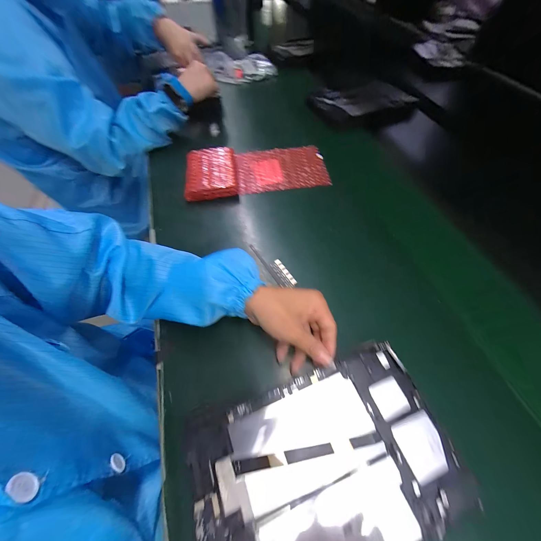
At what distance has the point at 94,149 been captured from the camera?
1.576ft

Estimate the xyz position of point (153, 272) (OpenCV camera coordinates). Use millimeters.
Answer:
(-141, 2, 280)

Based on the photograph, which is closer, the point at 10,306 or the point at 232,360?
the point at 10,306

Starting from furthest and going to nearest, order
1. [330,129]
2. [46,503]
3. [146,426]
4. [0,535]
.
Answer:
[330,129] → [146,426] → [46,503] → [0,535]

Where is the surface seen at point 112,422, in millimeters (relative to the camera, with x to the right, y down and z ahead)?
(-184, 177, 269)

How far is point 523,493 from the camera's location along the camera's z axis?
31.0cm

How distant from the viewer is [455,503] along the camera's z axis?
200mm

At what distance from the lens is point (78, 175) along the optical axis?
0.581 meters

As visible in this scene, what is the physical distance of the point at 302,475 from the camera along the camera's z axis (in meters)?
0.217

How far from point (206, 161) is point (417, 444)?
514mm

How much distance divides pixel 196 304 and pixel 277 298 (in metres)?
0.089

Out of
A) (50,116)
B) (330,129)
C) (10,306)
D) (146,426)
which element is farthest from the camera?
(330,129)

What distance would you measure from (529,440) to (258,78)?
1.021m

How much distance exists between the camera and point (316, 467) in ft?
0.716

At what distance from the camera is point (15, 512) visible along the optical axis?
0.501ft

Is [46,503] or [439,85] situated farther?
[439,85]

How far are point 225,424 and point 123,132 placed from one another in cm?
56.1

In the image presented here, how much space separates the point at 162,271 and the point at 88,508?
21.9 centimetres

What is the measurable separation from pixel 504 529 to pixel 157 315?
20.55 inches

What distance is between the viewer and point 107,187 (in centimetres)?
60.7

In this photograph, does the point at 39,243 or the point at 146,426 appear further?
the point at 146,426

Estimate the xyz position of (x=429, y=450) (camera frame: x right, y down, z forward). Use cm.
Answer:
(15.1, 17.1, 22.1)

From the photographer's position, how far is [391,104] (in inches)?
23.79
